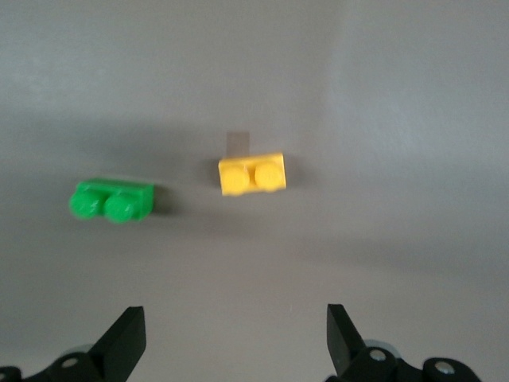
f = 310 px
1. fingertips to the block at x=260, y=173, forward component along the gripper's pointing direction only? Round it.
6 in.
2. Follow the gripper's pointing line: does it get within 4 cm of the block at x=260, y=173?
No.
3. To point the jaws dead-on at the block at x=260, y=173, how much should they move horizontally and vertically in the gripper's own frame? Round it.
1 in right / 3 in up.
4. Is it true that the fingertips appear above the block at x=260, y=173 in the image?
No.
